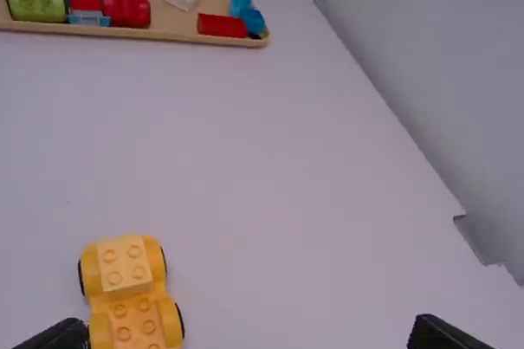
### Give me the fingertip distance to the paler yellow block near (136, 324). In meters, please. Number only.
0.159

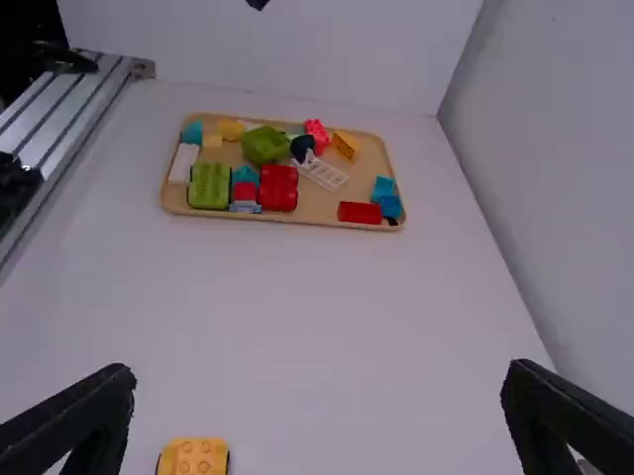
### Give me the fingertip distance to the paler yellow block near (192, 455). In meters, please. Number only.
0.300

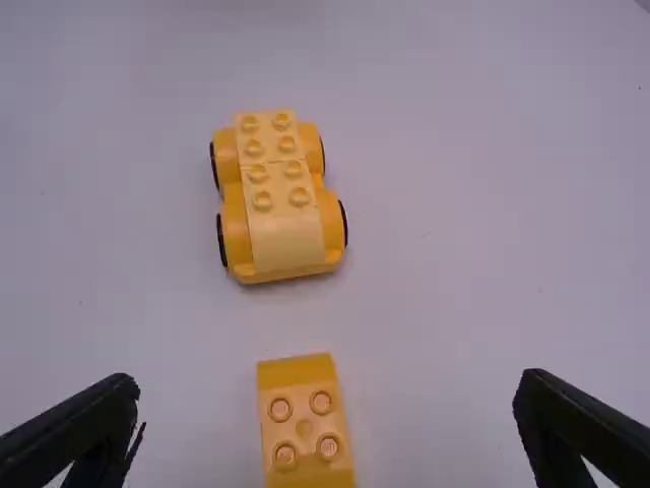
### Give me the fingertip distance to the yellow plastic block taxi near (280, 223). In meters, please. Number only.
0.094

